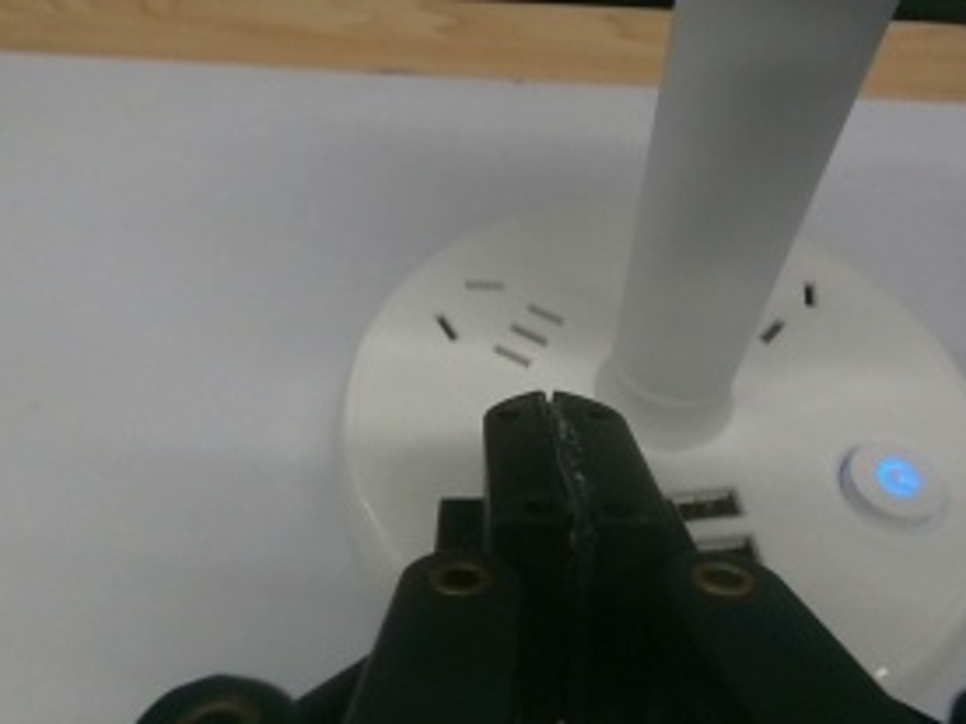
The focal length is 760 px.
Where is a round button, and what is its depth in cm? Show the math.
Pixel: (890, 480)
Edge pixels: (846, 467), (946, 500)
Apparent span = sqrt((946 - 846)**2 + (500 - 467)**2) = 105 px
Real span ~ 1.6 cm
Distance = focal length * real span / apparent span = 760 * 1.6 / 105 = 11.6 cm
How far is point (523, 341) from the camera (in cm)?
14.8
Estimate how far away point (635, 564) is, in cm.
7.7
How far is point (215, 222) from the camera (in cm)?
21.5
